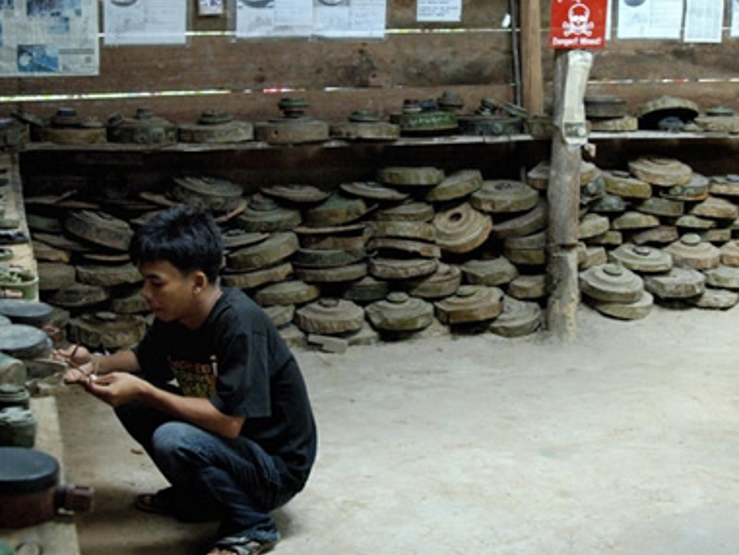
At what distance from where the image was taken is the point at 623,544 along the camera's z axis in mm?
3920

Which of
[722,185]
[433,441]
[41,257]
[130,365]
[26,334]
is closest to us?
[26,334]

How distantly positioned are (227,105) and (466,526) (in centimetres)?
355

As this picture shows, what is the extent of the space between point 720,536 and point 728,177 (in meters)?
4.20

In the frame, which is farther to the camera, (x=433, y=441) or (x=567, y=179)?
(x=567, y=179)

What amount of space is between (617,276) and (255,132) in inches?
96.7

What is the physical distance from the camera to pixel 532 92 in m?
7.14

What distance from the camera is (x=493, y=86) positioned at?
7.30m

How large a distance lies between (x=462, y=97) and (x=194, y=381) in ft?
13.0

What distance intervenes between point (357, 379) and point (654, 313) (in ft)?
7.34

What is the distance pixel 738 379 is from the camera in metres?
5.94

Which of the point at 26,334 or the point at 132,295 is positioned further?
the point at 132,295

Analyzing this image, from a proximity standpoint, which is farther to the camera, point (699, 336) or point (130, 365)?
point (699, 336)

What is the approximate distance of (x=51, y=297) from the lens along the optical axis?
20.2 feet

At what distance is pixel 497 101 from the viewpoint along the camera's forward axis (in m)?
7.18

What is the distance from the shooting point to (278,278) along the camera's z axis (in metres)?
6.59

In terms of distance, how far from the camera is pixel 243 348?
3.41 metres

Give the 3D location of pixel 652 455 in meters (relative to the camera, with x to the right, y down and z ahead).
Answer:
(1.21, 0.76, 4.81)

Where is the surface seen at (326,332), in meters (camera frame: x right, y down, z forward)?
(-0.25, 0.32, 6.53)

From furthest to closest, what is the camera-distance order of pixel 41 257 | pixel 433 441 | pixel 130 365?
pixel 41 257
pixel 433 441
pixel 130 365

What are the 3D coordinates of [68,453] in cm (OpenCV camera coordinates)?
(-126, 73, 475)

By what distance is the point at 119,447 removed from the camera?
15.9 ft

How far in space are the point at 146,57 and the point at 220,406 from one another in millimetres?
3680
